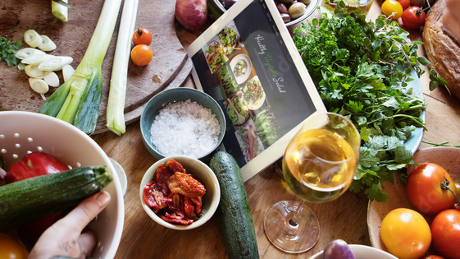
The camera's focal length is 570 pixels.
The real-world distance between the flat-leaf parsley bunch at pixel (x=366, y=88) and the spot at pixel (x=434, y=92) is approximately 0.166 m.
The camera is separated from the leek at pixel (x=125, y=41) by 0.825 m.
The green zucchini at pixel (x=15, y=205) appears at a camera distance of 0.556 m.
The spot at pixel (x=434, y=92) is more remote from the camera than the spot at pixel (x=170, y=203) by 0.177 m.
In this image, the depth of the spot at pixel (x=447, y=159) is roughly 0.719 m.
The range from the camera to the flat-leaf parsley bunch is 0.726 m.
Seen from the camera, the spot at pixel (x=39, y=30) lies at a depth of 0.842 m.
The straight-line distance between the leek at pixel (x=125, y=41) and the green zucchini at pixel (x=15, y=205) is 0.330 m.
